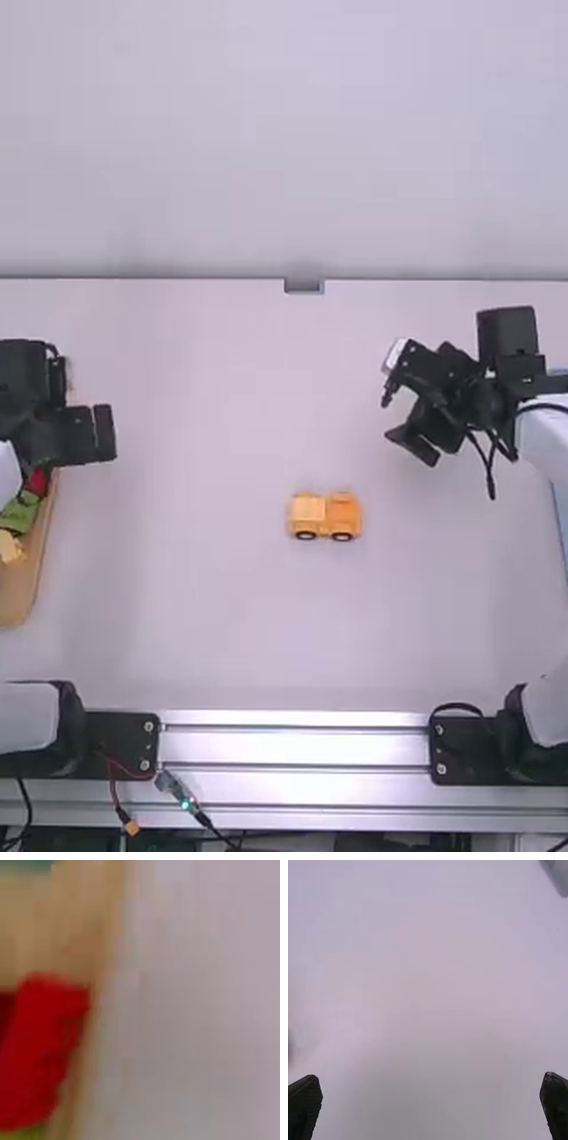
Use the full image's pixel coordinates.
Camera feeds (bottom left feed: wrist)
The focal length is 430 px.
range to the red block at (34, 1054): 0.18 m.
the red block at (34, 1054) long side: 0.07 m.
